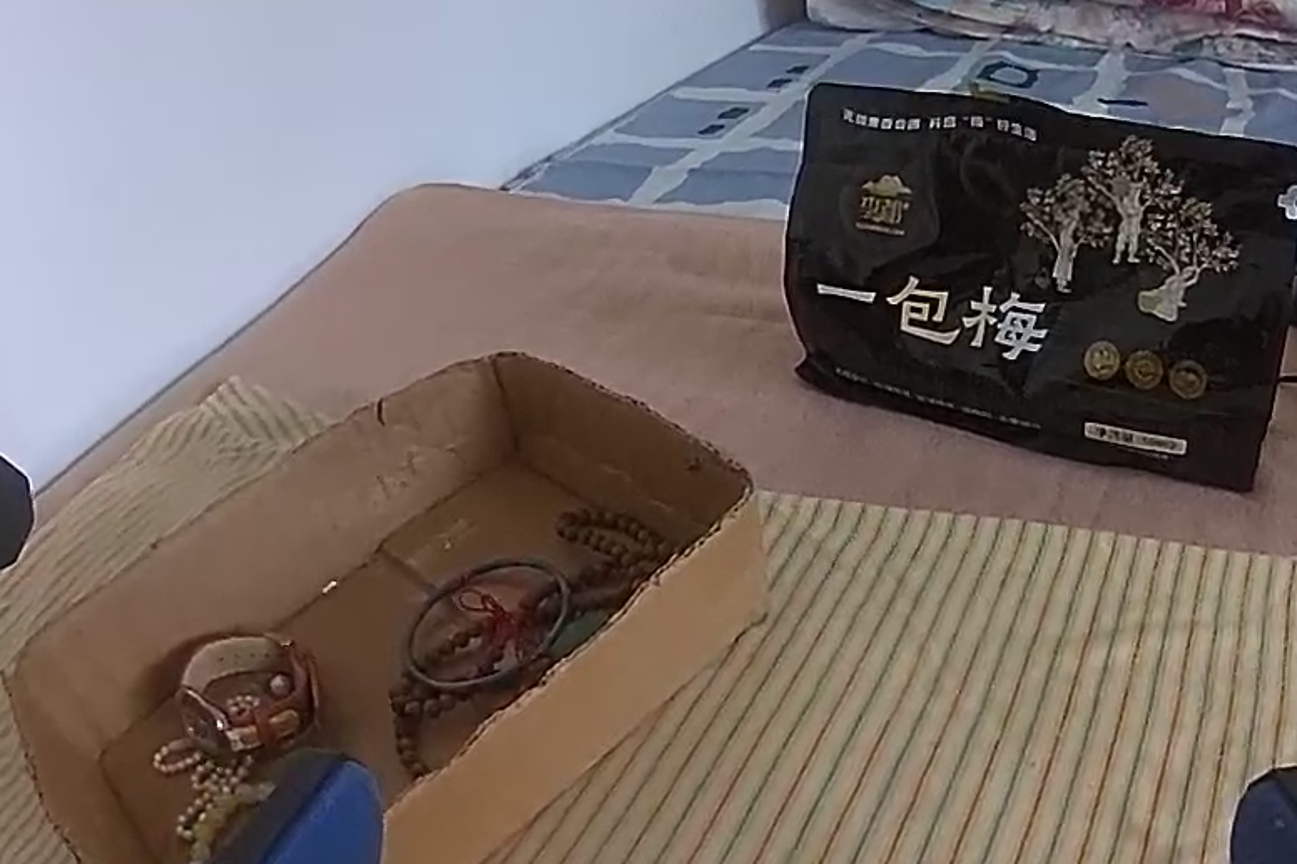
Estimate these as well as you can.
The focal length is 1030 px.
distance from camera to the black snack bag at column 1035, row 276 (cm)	45.1
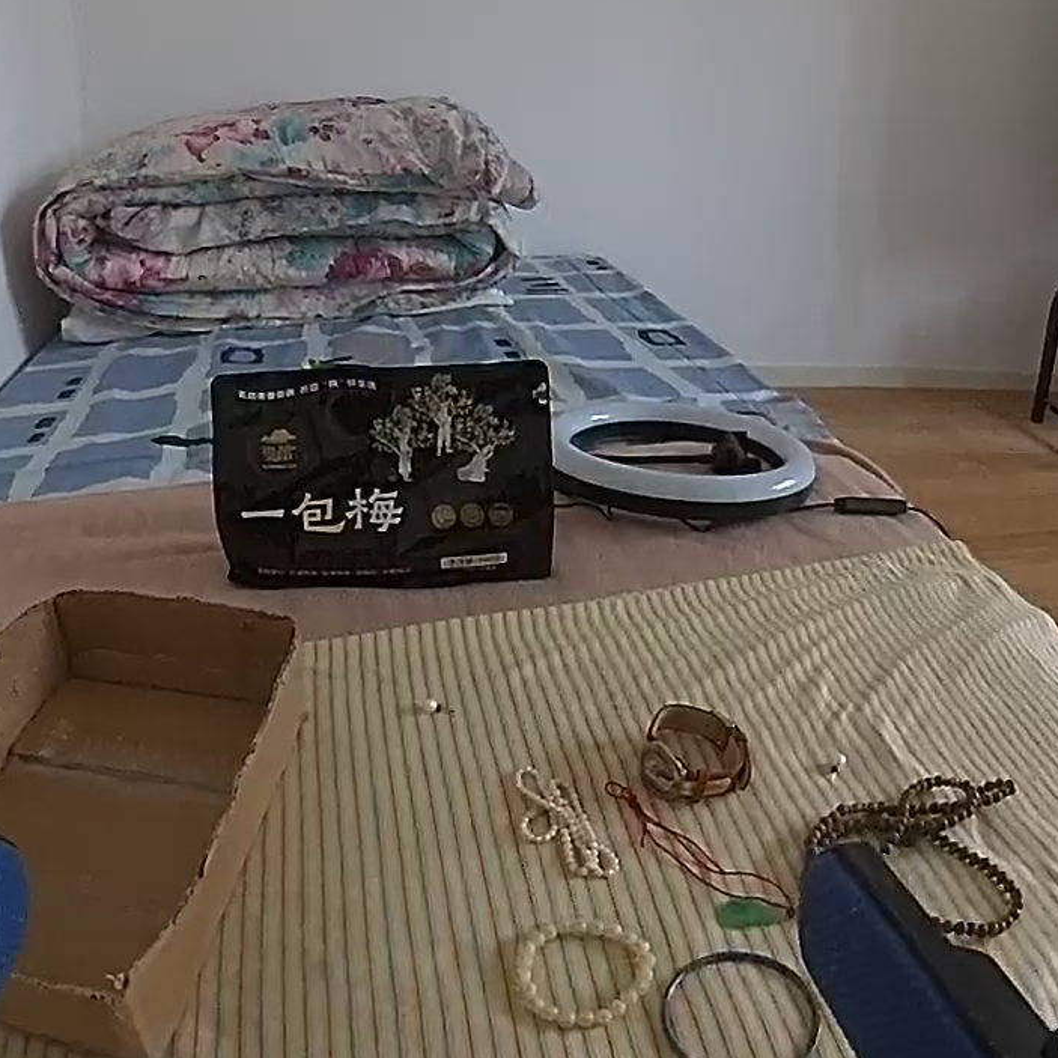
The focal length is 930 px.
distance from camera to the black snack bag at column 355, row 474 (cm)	64.4
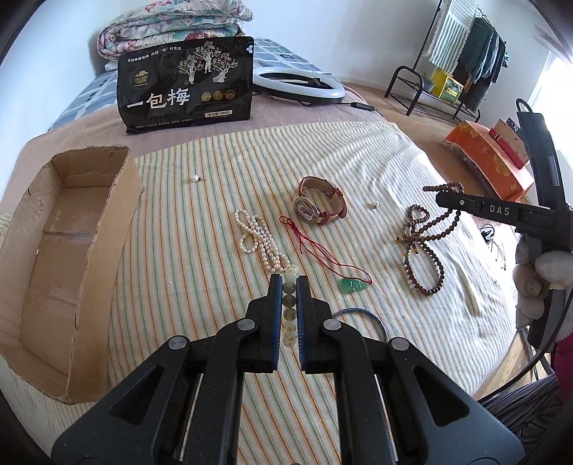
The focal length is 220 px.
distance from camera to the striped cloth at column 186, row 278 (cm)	18.7
